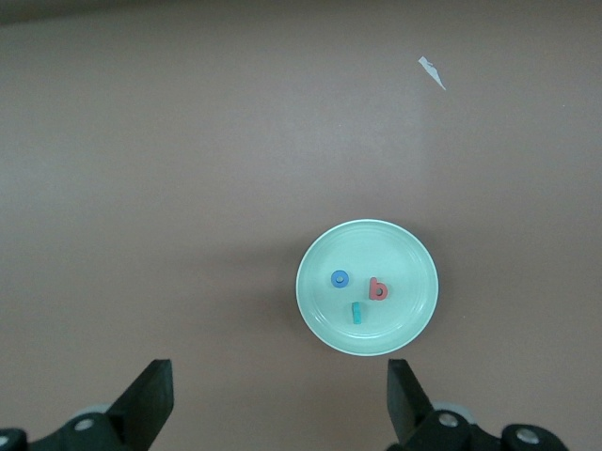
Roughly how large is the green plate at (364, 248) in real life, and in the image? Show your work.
Physical span ≈ 19.5 cm
Edge pixels: (296, 287), (437, 287)
Span in pixels = 437 - 296 = 141 px
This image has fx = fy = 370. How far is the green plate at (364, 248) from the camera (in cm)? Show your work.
Distance = focal length × physical span / span in pixels = 370 × 19.5 / 141 = 51.2 cm
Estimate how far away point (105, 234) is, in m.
0.549
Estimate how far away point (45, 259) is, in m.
0.561
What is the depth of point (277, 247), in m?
0.533
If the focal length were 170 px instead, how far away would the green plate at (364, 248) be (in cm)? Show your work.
Distance = focal length × physical span / span in pixels = 170 × 19.5 / 141 = 23.5 cm
